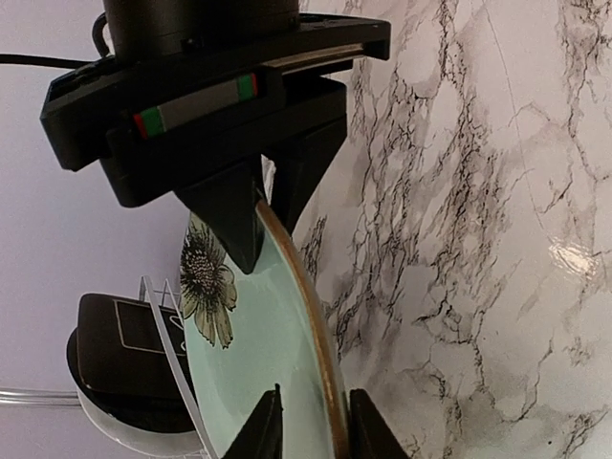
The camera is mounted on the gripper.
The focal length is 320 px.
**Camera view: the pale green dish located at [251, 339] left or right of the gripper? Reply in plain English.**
Going by the photo, left.

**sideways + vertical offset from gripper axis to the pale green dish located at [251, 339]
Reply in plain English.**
Go 3.0 cm left and 2.0 cm down.

